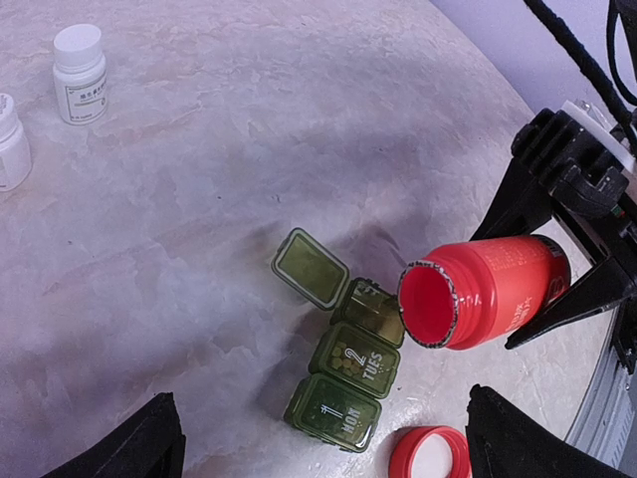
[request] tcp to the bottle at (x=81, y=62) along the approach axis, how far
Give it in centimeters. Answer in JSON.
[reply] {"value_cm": 10.9}
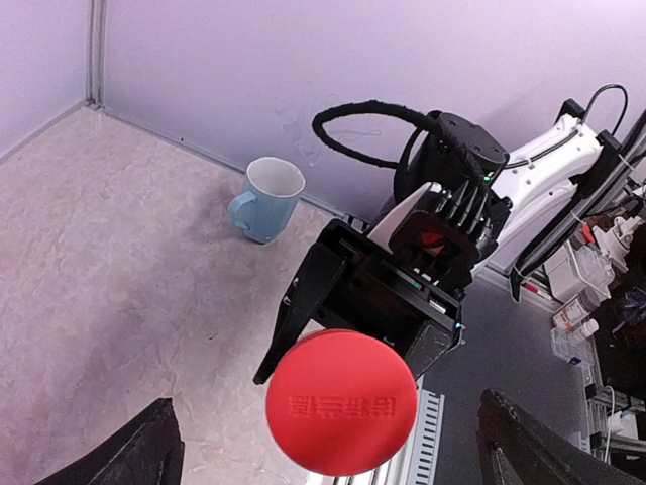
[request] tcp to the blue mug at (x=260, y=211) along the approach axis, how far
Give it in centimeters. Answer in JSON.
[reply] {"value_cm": 38.5}
